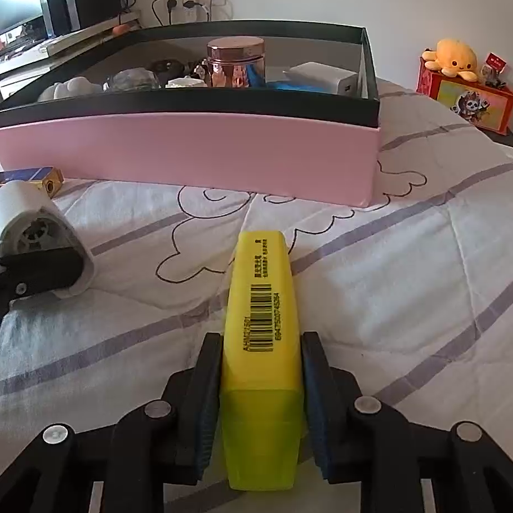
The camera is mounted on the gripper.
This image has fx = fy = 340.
object width the yellow highlighter (centimeters):
2
depth reading for the pink box at pixel [319, 160] (centimeters):
16
the copper-lidded jar at pixel [235, 60] → the pink box at pixel [319, 160] length (centimeters):
13
